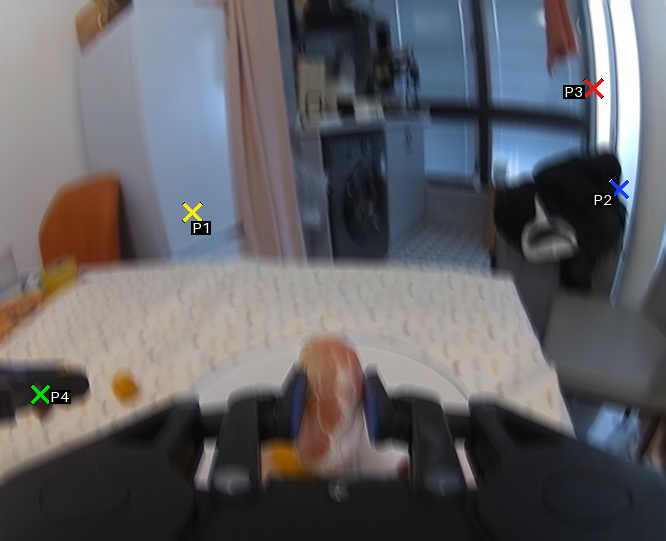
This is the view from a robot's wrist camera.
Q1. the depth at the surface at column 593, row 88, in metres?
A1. Around 1.614 meters.

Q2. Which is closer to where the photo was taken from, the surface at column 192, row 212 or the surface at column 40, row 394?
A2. The surface at column 40, row 394.

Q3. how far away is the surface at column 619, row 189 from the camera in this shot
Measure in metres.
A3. Around 0.837 meters.

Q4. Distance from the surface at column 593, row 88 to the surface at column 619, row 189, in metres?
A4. Around 1.433 meters.

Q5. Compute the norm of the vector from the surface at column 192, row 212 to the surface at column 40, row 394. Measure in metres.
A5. Around 1.038 meters.

